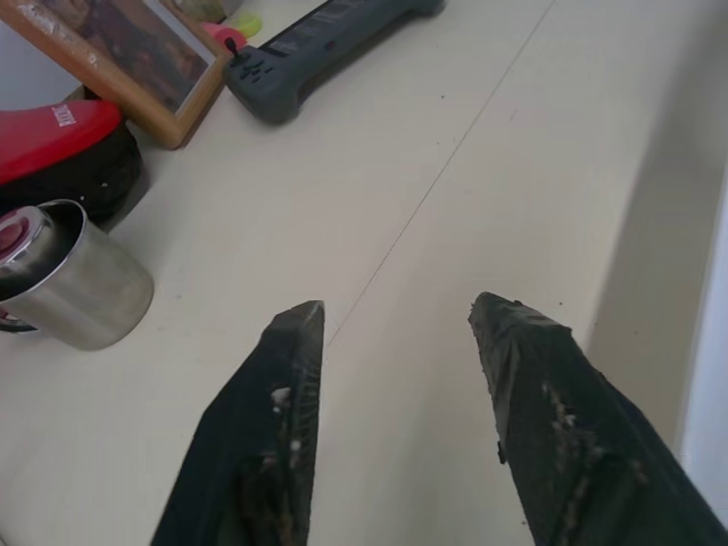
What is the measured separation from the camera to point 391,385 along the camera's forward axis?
22.9 cm

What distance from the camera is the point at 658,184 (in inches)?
9.63

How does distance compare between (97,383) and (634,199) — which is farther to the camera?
(97,383)

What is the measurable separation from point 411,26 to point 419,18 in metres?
0.013

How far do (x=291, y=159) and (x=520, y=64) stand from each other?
7.50 inches

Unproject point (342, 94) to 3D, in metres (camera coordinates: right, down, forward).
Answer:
(-0.018, -0.155, 0.384)

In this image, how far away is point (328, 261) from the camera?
288mm

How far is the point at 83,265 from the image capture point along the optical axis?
27.1 cm

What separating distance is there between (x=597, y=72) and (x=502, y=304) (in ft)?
0.955

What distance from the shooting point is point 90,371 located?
11.81 inches

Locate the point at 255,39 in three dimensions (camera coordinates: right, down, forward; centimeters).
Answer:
(-12.0, -26.1, 49.1)

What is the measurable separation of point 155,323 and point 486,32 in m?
0.348

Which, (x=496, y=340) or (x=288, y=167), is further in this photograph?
(x=288, y=167)

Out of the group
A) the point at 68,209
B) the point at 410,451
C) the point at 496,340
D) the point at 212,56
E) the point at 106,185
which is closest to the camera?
the point at 496,340

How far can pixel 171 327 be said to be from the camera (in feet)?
0.985

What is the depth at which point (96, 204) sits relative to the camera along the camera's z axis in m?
0.352

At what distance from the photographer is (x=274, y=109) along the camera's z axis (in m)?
0.365

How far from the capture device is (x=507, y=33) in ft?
1.195

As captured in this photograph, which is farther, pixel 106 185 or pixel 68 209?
pixel 106 185

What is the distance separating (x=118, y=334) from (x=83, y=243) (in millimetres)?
69

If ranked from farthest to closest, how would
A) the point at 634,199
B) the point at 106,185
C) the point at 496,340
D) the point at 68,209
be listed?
the point at 106,185 → the point at 68,209 → the point at 634,199 → the point at 496,340

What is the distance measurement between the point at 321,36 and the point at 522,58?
16.5cm

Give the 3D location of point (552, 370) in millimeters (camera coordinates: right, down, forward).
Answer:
(29, 15, 70)
